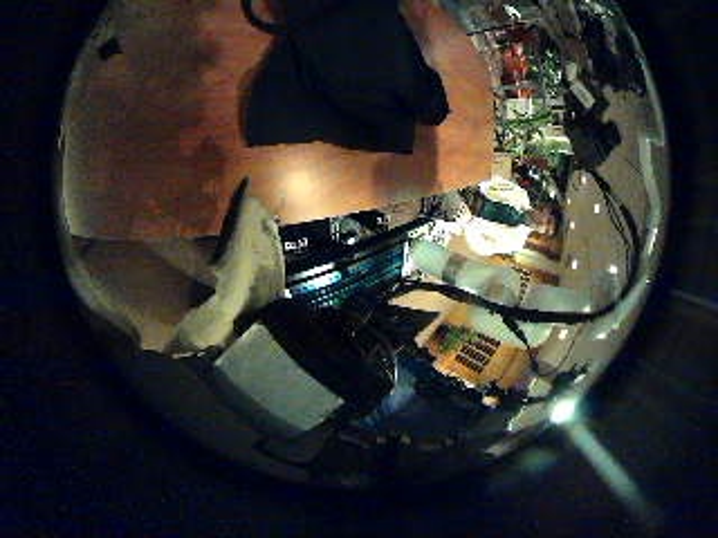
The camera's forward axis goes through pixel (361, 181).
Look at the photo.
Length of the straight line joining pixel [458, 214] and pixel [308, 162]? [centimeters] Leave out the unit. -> 101.7
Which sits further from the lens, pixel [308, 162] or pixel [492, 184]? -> pixel [492, 184]
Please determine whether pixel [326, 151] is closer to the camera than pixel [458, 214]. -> yep
